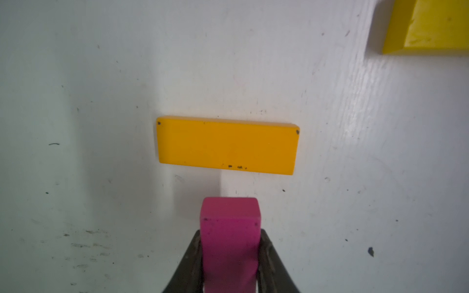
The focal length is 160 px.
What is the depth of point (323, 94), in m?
0.104
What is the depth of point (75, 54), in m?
0.114
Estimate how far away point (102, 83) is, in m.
0.118
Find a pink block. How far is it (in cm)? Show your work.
Pixel: (230, 216)
Opposite edges: (201, 245), (258, 245)
Span in the image = 258 − 201 = 57 px
True span ≈ 2.6 cm
Depth = focal length × true span ÷ span in the image = 160 × 2.6 ÷ 57 = 7.3 cm
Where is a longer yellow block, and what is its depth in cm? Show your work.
Pixel: (232, 144)
Opposite edges: (157, 138), (296, 149)
Span in the image = √((296 − 157)² + (149 − 138)²) = 139 px
True span ≈ 8.9 cm
Depth = focal length × true span ÷ span in the image = 160 × 8.9 ÷ 139 = 10.2 cm
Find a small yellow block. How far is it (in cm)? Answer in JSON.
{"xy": [412, 31], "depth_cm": 8.0}
